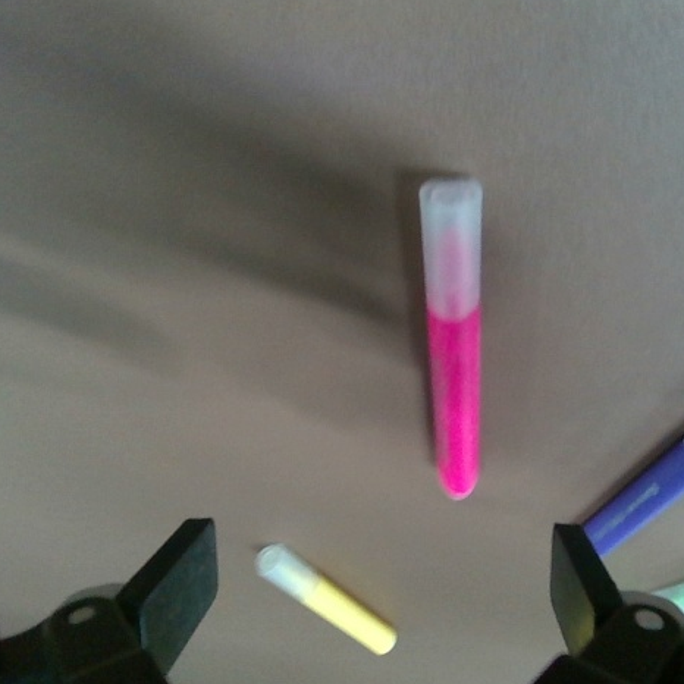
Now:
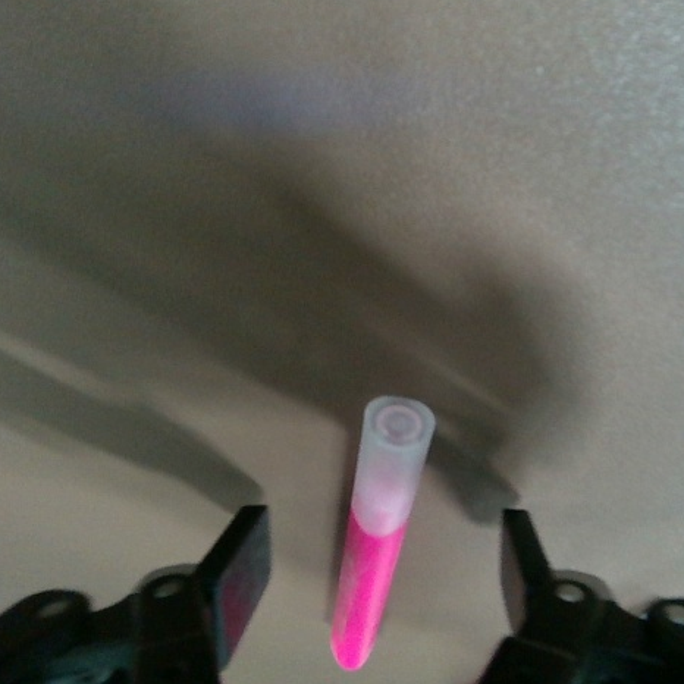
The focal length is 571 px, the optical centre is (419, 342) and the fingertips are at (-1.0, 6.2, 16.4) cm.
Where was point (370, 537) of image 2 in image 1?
[447, 326]
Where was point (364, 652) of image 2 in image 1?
[469, 474]
